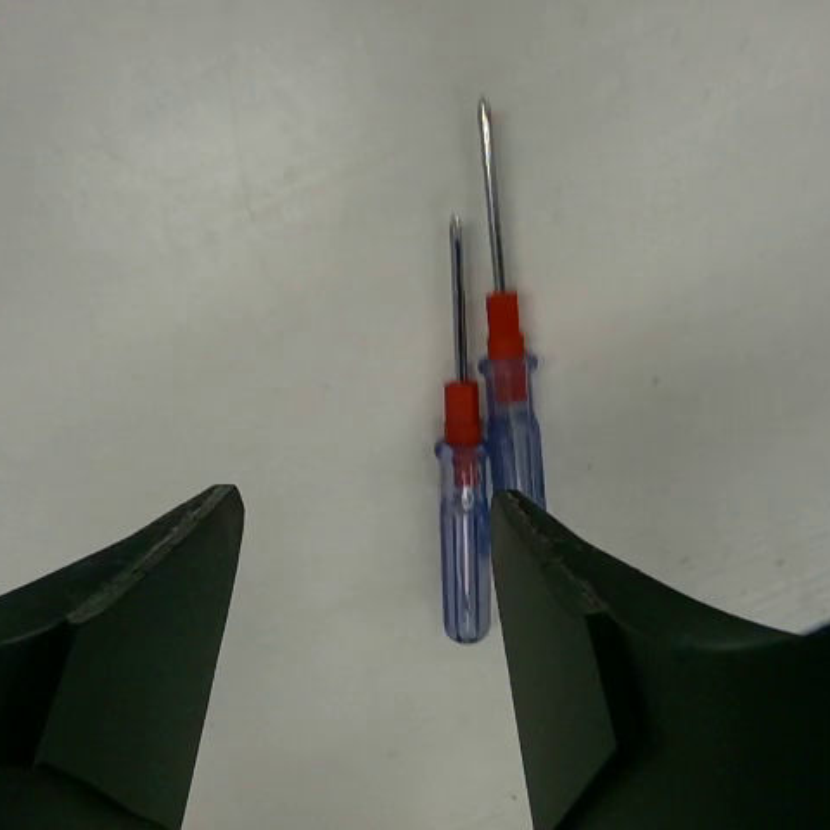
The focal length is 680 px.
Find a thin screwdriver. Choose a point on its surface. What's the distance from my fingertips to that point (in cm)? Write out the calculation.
Where the fingertips would meet: pixel (362, 503), depth ≈ 14.9 cm
Thin screwdriver: pixel (466, 535), depth ≈ 24.9 cm
Forward = object depth - fingertip depth = 24.9 - 14.9 = 10.0 cm
Right of the fingertips ≈ 3.4 cm
Down from the fingertips ≈ 2.3 cm
Total distance = sqrt(forward^2 + right^2 + down^2) = sqrt(10.0^2 + 3.4^2 + 2.3^2) = 10.8 cm
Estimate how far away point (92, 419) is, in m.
0.261
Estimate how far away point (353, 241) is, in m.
0.234
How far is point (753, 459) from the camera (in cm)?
24.3
